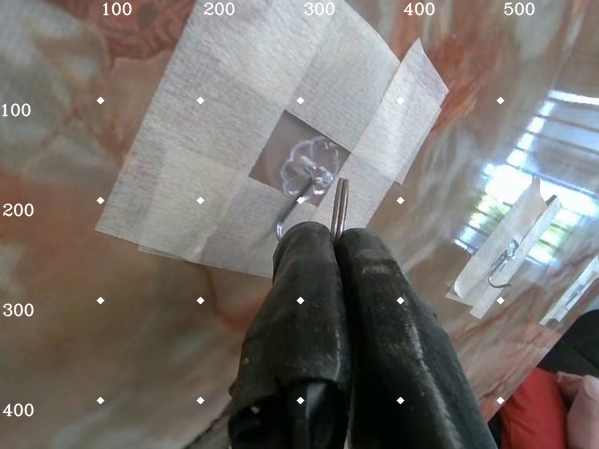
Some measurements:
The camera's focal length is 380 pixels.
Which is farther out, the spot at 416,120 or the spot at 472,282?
The spot at 472,282.
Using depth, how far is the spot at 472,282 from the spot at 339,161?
About 17.2cm.
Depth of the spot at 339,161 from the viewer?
About 13.4cm.
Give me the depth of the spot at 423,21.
About 12.2cm.
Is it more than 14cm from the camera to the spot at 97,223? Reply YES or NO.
NO.
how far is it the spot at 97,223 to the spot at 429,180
About 13.3cm.
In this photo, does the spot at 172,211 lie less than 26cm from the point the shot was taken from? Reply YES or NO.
YES.
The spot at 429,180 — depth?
About 17.0cm.
